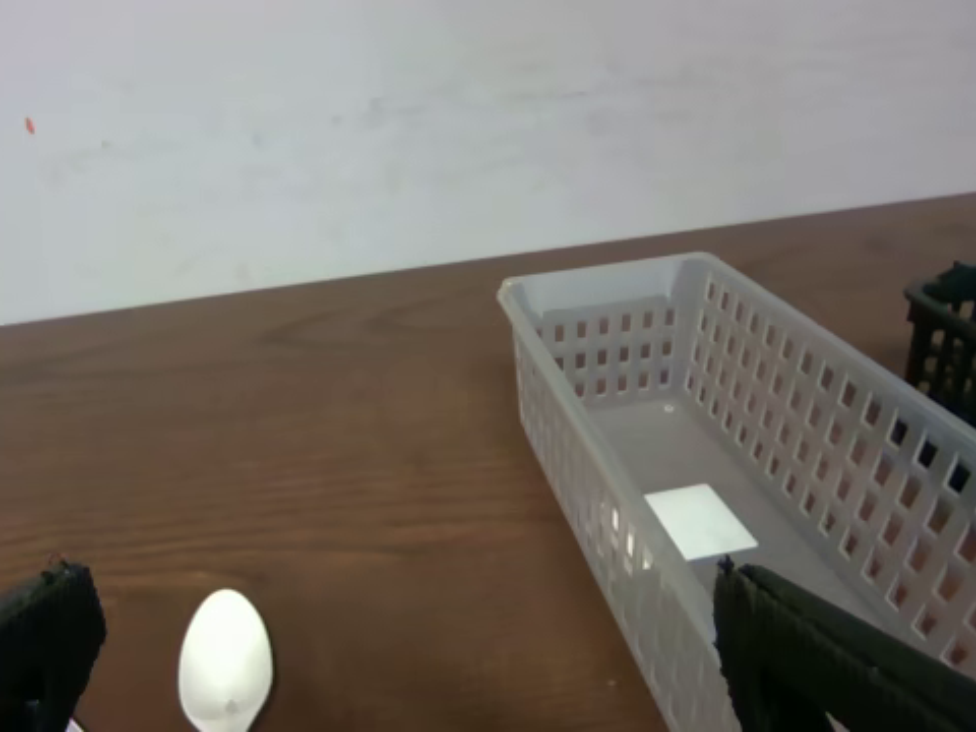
the white basket near (690, 387) distance to camera:
409 mm
the white spoon near (224, 661) distance to camera:
279 mm
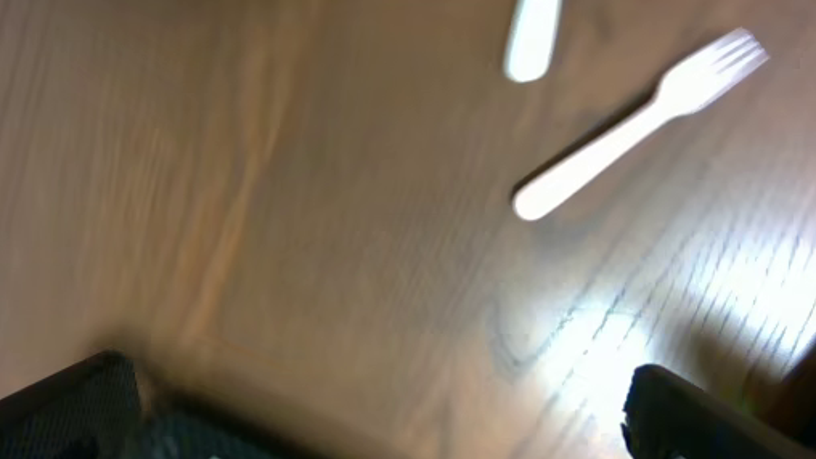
the white fork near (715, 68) distance to camera:
300 mm
the white utensil handle near (537, 13) distance to camera:
314 mm
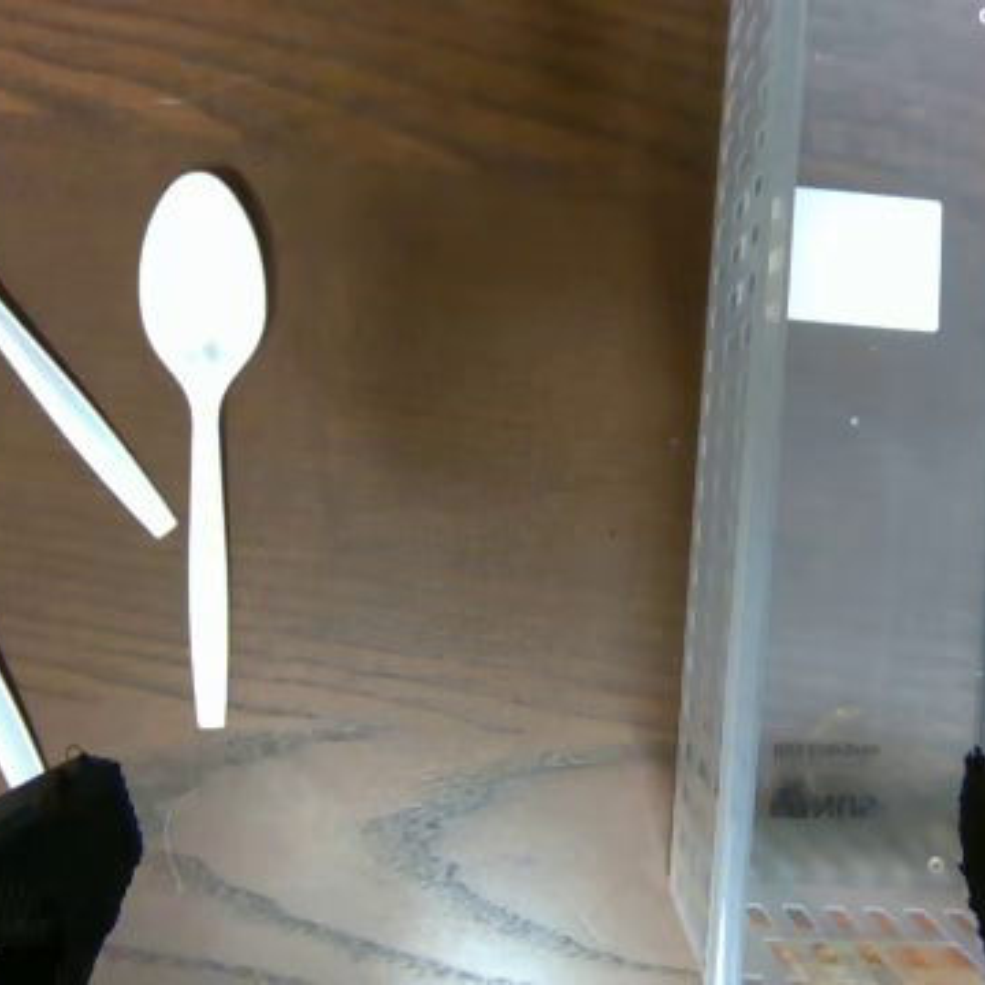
the white spoon near (206, 305) distance to camera:
277 mm
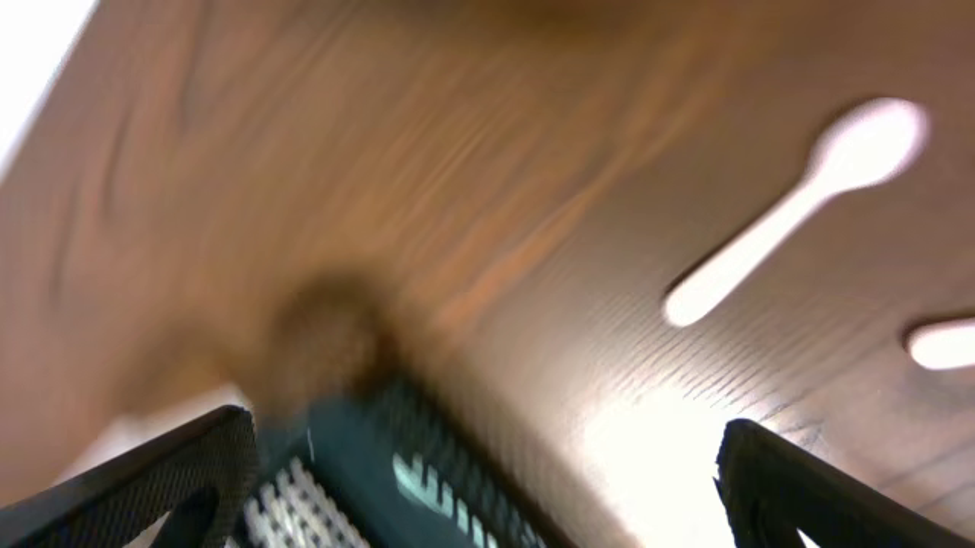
the white utensil handle near (725, 268) distance to camera:
282 mm
